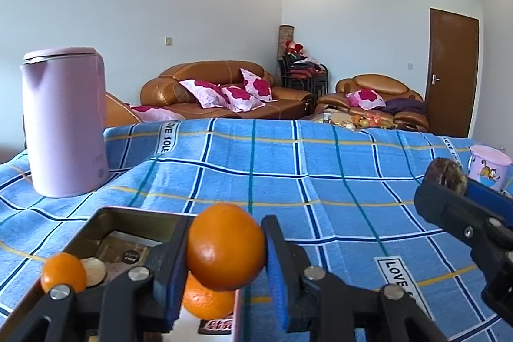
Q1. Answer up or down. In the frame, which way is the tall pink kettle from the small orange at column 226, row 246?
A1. up

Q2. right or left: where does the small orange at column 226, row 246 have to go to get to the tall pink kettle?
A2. left

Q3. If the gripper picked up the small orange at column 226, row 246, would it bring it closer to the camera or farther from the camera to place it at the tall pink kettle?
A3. farther

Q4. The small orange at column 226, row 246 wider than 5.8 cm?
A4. no

